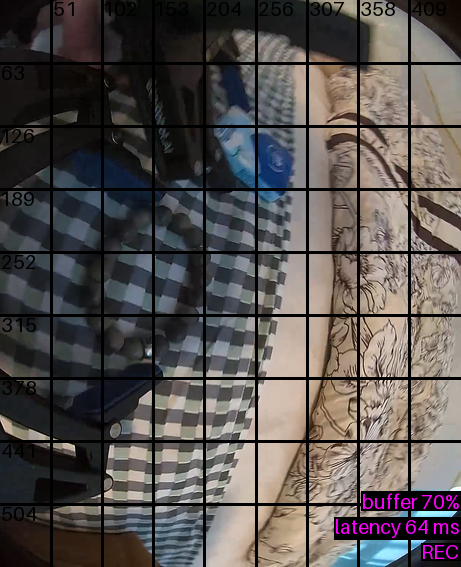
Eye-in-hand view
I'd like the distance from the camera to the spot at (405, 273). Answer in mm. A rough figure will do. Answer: Approximately 349 mm.
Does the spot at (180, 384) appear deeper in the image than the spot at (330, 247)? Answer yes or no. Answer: No.
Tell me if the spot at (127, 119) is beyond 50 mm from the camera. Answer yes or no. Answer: Yes.
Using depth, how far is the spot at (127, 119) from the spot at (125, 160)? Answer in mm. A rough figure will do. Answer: Approximately 68 mm.
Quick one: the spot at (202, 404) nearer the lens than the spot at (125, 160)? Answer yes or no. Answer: No.
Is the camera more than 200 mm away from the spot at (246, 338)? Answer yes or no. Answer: No.
